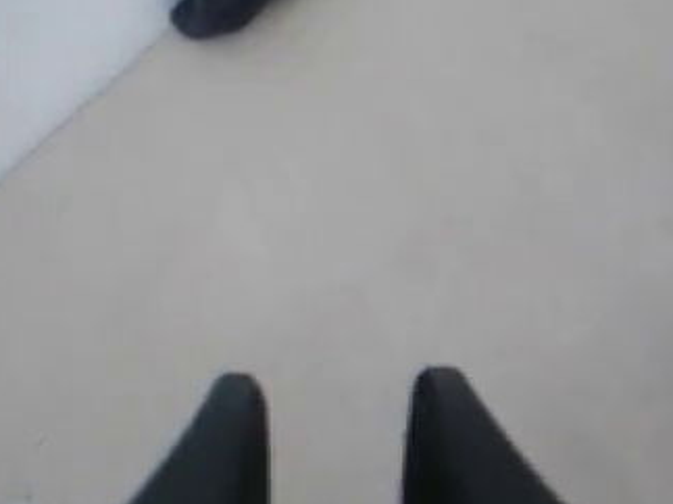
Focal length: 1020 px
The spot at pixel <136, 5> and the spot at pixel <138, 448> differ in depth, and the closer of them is the spot at pixel <138, 448>.
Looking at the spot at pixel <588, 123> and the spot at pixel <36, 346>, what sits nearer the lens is the spot at pixel <588, 123>.
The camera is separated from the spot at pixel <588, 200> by 497 millimeters.
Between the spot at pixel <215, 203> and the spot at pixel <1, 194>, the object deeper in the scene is the spot at pixel <1, 194>.
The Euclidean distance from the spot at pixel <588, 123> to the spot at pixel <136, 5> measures 481 millimeters.
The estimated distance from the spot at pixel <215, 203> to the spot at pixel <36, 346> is 158 millimeters.
